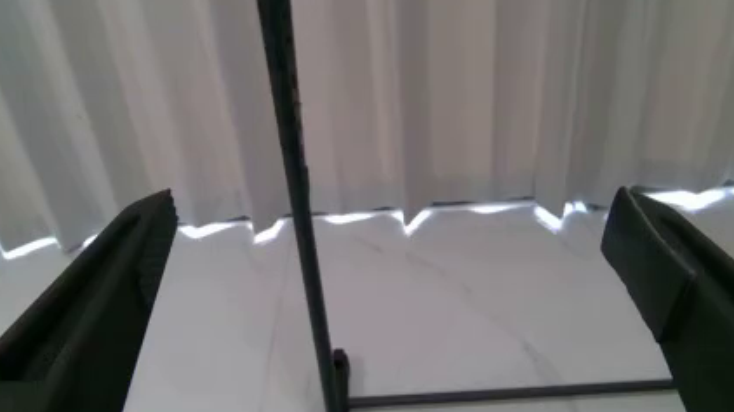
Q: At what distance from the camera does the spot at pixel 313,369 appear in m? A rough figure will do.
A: 1.1 m
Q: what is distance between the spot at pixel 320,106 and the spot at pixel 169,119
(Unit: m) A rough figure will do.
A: 0.4 m
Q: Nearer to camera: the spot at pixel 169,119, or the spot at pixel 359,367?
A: the spot at pixel 359,367
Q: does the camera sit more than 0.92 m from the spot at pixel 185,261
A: yes
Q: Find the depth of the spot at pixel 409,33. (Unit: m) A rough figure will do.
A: 1.3 m
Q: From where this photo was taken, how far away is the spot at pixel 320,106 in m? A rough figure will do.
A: 1.4 m
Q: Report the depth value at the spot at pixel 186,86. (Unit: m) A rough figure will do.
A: 1.3 m
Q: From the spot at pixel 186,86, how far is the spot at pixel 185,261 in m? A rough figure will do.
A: 0.4 m
